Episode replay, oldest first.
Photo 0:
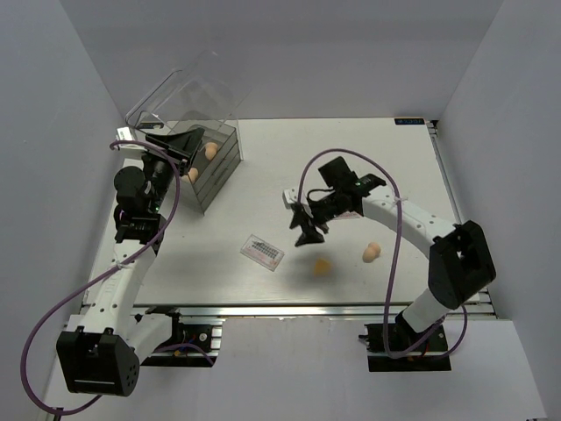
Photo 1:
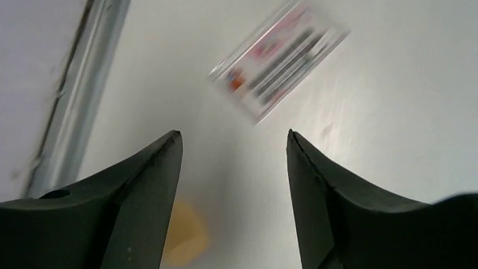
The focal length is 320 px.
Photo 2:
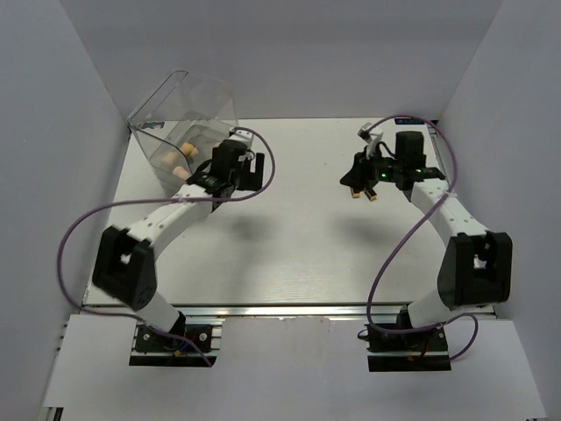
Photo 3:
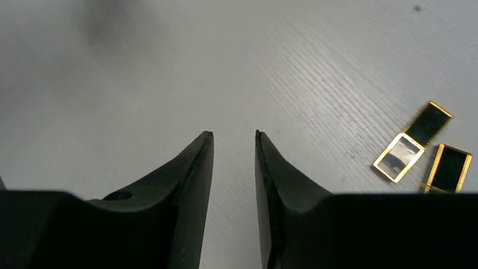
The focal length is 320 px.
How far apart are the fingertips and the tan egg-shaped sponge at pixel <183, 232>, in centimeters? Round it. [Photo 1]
Around 14 cm.
